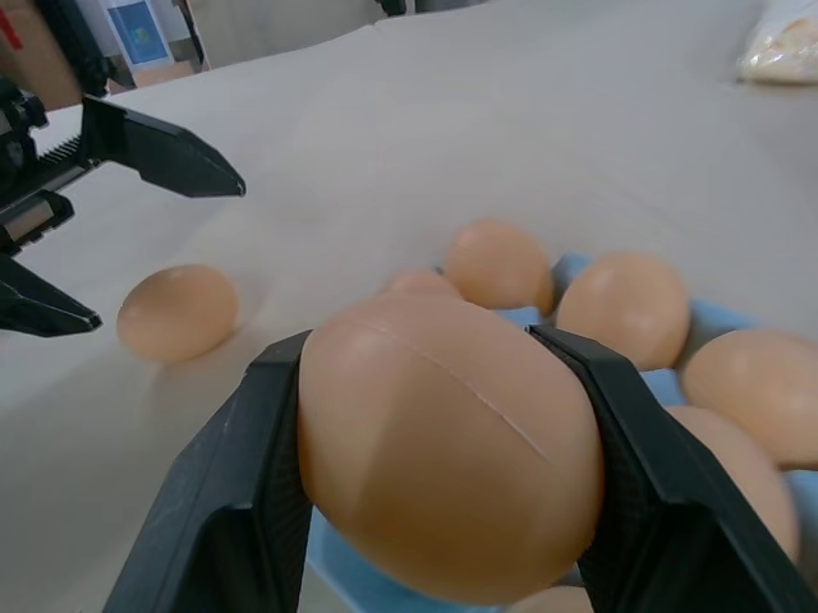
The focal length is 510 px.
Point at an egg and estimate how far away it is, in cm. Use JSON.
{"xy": [450, 450], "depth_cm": 6.1}
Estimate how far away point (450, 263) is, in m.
0.204
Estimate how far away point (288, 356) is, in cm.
7.9
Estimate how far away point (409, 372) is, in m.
0.065
